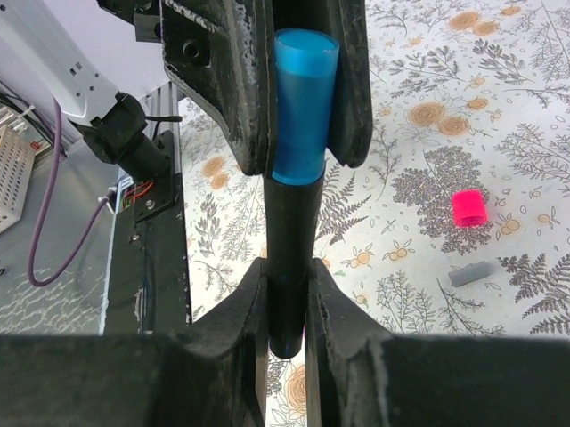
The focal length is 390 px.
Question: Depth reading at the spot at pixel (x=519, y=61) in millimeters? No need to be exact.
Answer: Approximately 433 mm.

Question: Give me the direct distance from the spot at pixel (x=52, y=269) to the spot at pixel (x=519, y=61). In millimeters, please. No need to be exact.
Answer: Approximately 707 mm.

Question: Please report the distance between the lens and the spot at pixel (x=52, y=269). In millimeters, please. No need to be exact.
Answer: Approximately 606 mm.

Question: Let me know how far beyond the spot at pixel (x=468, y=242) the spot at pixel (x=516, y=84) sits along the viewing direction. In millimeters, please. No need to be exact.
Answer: Approximately 81 mm.

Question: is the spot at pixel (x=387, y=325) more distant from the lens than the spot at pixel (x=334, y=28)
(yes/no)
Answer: Yes.

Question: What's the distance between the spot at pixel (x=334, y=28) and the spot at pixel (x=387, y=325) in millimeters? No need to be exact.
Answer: Approximately 280 mm.

